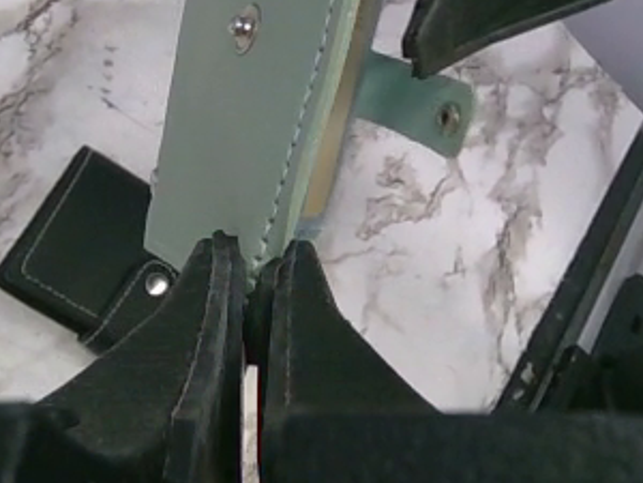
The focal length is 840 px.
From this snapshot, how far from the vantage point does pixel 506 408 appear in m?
0.466

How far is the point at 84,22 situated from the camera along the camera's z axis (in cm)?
40.9

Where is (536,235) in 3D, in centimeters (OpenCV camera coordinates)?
(13.7, -0.5, 54.3)

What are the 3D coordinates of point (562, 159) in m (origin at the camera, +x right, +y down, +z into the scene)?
(0.170, -0.058, 0.595)

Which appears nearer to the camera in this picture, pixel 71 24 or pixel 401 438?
pixel 401 438

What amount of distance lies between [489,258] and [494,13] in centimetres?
29.9

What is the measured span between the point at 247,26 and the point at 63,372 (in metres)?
0.224

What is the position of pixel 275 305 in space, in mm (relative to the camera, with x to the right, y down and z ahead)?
(-6, 8, 110)

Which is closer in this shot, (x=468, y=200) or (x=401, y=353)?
(x=401, y=353)

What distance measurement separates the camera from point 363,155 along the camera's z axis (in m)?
0.483

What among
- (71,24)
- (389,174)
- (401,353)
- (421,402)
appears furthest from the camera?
(389,174)

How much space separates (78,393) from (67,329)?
0.271 metres

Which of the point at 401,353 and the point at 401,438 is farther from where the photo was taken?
the point at 401,353

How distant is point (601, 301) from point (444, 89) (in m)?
0.374

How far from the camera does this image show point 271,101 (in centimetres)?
14.1

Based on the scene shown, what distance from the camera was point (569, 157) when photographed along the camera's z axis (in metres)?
0.602

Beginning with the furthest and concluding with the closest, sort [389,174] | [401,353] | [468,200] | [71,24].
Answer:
[468,200] > [389,174] > [401,353] > [71,24]

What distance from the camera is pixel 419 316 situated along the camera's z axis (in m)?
0.457

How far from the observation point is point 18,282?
31.9cm

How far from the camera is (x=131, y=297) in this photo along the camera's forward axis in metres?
0.337

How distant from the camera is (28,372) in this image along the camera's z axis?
1.076 ft

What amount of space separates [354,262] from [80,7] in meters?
0.192

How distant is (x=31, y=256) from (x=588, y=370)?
33.5cm
